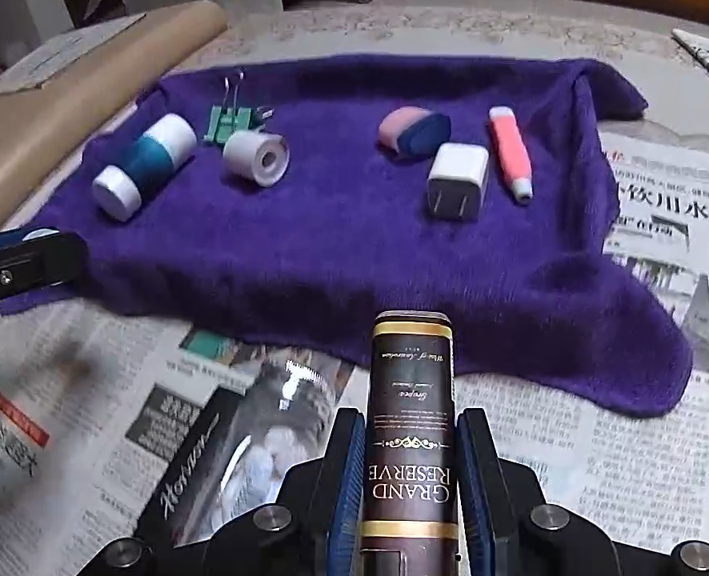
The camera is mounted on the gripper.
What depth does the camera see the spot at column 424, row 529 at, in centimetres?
9.3 centimetres.
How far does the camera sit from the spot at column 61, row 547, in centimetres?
16.4 centimetres.
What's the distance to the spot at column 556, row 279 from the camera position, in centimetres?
17.1 centimetres.
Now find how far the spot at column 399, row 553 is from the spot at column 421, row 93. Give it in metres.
0.296 metres.
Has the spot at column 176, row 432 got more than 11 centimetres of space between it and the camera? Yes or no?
Yes.
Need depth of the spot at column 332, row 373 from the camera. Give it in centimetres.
19.9 centimetres.
